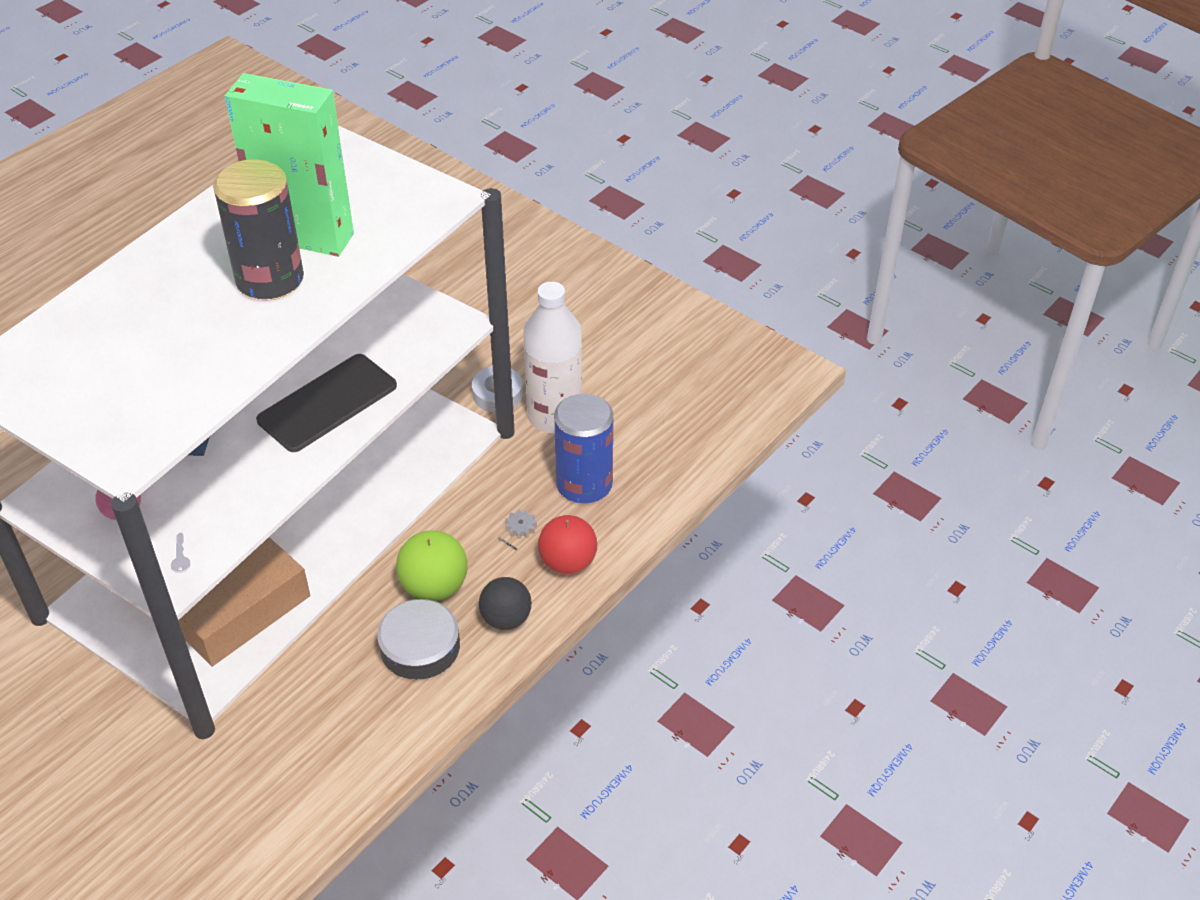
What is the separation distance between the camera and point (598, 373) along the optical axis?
74.50 inches

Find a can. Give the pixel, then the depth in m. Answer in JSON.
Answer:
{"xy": [584, 448], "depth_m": 1.673}

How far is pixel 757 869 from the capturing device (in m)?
2.167

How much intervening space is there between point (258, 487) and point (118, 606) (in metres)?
0.251

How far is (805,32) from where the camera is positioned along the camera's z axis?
11.918ft

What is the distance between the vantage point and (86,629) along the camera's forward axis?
1.619 metres

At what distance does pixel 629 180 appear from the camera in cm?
324.3

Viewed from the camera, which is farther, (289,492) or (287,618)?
(287,618)

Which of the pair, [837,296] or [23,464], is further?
[837,296]

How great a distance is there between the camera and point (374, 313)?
1.696 meters

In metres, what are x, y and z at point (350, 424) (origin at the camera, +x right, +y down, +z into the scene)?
(-0.261, -0.027, 1.581)

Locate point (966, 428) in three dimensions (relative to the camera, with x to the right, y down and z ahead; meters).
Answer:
(0.667, -0.039, 2.753)

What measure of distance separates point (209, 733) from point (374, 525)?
1.006 ft

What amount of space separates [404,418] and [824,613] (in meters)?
0.932

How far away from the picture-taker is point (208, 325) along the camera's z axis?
1425 millimetres

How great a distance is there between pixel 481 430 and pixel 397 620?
1.019 ft

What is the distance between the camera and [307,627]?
64.06 inches

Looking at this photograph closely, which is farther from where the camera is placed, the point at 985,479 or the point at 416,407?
the point at 985,479
